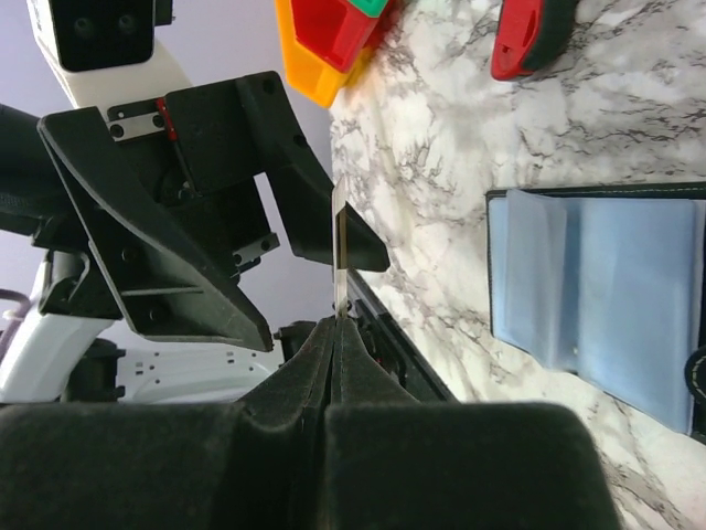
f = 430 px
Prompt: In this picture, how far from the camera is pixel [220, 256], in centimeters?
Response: ~22.7 cm

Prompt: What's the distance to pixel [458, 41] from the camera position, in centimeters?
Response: ~30.8 cm

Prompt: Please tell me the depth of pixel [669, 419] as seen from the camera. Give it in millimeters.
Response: ~177 mm

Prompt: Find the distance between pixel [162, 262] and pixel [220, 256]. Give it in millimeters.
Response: ~47 mm

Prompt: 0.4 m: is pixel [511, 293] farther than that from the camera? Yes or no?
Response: no

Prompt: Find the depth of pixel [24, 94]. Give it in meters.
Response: ~0.643 m

